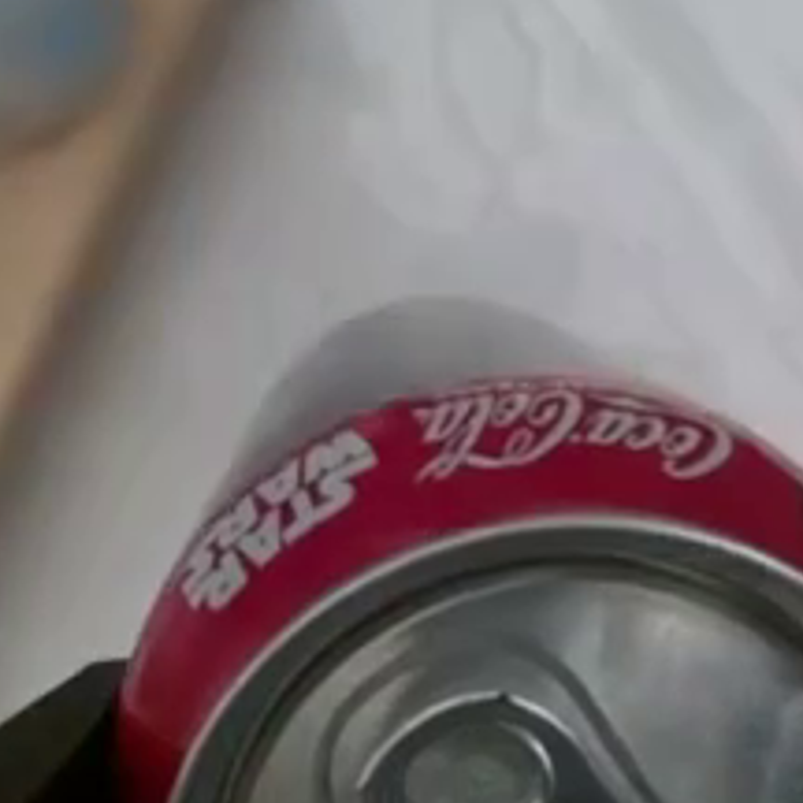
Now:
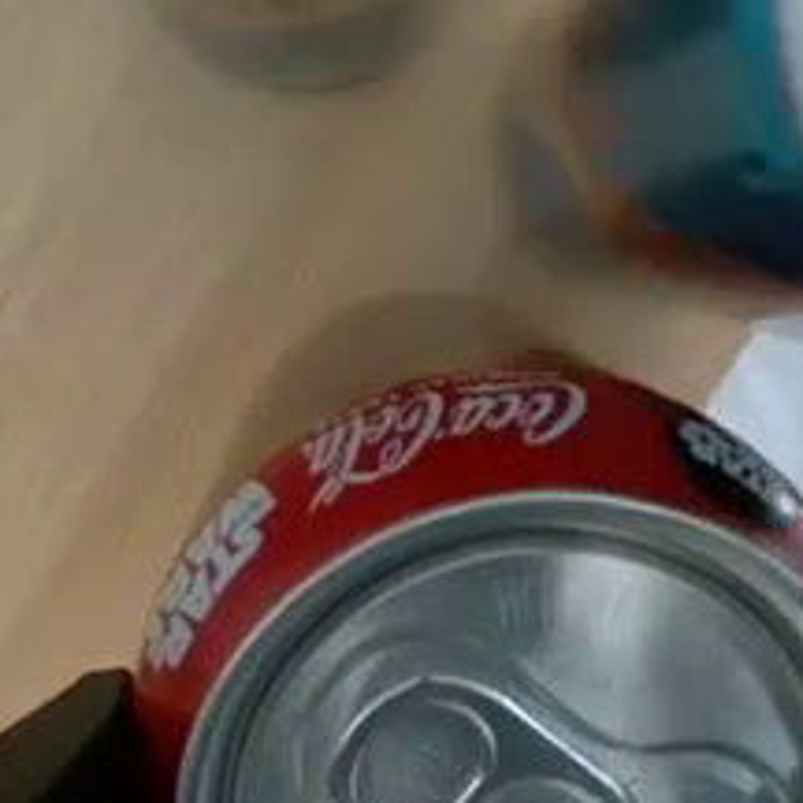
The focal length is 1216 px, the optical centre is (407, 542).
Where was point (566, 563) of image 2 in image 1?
moved
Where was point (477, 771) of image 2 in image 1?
moved
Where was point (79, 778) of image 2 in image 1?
on the gripper
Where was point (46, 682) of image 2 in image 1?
out of view
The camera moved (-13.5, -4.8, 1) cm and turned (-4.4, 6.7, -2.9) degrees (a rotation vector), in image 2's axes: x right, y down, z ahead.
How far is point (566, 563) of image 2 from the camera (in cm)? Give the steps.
Match in image 1: it moved, so can't triangulate
Estimated depth ≈ 8.7 cm
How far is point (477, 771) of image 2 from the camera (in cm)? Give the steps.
Match in image 1: it moved, so can't triangulate
Estimated depth ≈ 9.0 cm
